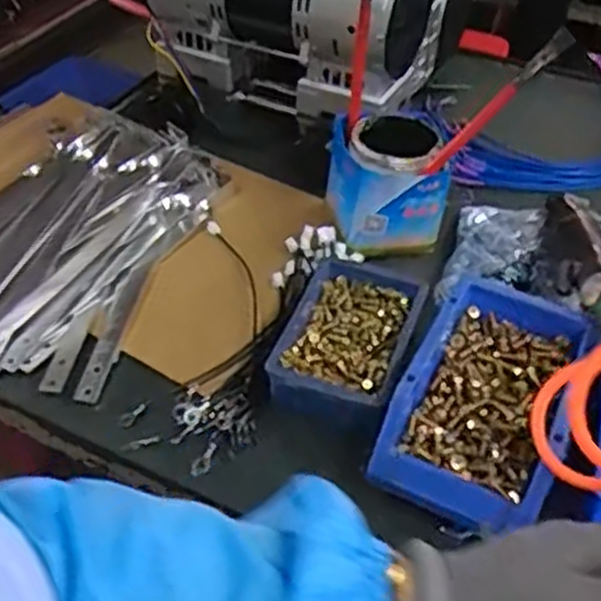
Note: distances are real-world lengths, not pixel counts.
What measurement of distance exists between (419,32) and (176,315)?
391 millimetres

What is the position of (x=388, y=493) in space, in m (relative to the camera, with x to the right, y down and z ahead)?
(0.061, 0.134, 0.547)

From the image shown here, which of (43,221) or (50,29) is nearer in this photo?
(43,221)

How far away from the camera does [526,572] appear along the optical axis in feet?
1.26

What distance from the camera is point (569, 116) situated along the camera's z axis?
1.02m

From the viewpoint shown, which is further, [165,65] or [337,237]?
[165,65]

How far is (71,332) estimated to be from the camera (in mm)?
668

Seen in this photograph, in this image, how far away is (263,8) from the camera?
0.85 m

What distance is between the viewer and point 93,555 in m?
0.36

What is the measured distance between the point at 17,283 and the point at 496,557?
1.544 ft

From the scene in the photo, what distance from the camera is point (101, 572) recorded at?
35.7 centimetres

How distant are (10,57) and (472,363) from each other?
7.433 feet

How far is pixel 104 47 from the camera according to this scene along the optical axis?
2658 millimetres

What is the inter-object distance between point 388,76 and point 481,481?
451 mm

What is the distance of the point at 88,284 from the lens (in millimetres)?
701

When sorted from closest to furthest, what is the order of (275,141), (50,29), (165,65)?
(165,65) → (275,141) → (50,29)

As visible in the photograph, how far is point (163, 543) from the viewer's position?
14.59 inches

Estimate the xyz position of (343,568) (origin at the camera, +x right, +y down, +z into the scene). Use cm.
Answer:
(1.9, 12.3, 36.1)

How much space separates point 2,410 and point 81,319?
103 mm

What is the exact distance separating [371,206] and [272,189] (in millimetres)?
163

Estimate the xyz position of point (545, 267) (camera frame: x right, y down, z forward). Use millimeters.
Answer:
(228, -31, 728)

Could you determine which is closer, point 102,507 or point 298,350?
point 102,507

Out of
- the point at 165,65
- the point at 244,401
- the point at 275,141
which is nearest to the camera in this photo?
the point at 244,401
